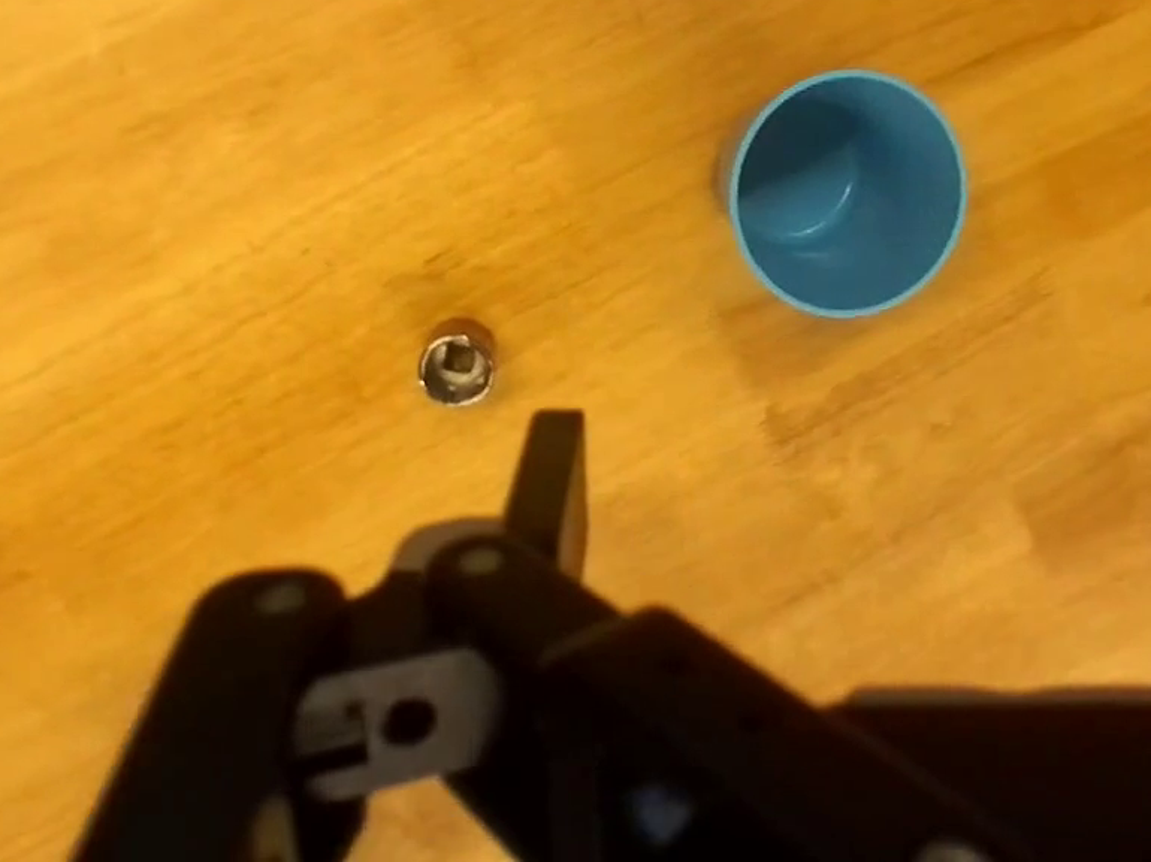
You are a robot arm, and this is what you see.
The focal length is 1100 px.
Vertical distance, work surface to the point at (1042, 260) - 0.0 centimeters
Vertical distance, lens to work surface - 40.6 centimeters
